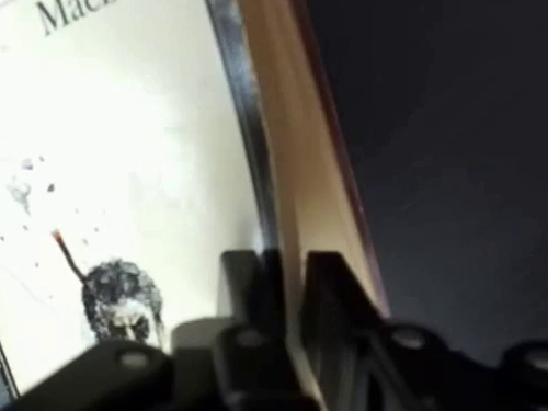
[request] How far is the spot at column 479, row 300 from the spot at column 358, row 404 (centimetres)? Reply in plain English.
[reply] The direct distance between the spot at column 479, row 300 and the spot at column 358, row 404 works out to 14 cm.
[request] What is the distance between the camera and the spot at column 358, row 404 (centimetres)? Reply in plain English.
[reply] The estimated depth of the spot at column 358, row 404 from the camera is 13 cm.
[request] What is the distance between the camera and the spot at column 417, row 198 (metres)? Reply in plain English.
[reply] The estimated depth of the spot at column 417, row 198 from the camera is 0.26 m.
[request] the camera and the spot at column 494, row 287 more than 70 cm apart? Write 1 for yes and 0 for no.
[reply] 0
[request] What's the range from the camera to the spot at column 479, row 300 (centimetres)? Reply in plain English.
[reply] The spot at column 479, row 300 lies at roughly 26 cm from the camera.
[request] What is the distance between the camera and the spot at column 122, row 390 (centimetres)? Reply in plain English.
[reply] Relative to the camera, the spot at column 122, row 390 sits at a depth of 11 cm.
